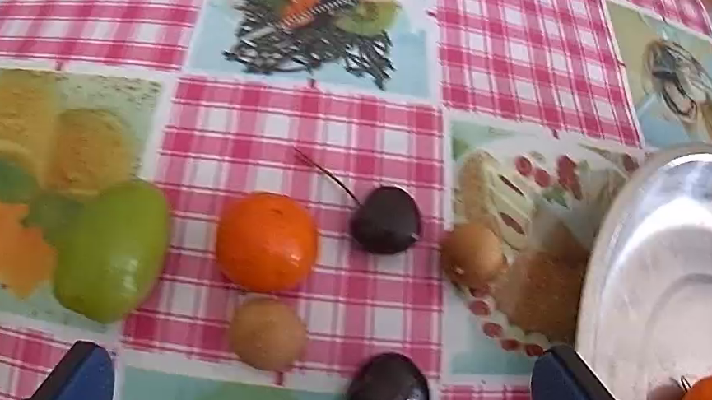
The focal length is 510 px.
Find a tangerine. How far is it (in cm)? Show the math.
Location: (266, 251)
Opposite edges: (216, 242), (318, 242)
Size in the image = 318 − 216 = 102 px
Physical size ≈ 3.5 cm
Depth = focal length × physical size / size in the image = 510 × 3.5 / 102 = 17.5 cm
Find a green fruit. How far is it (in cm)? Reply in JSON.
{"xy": [114, 244], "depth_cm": 15.9}
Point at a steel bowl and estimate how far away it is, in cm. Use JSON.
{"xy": [705, 277], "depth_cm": 21.5}
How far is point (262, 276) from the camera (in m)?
0.169
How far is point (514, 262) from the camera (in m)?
0.207
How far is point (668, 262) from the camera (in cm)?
21.5
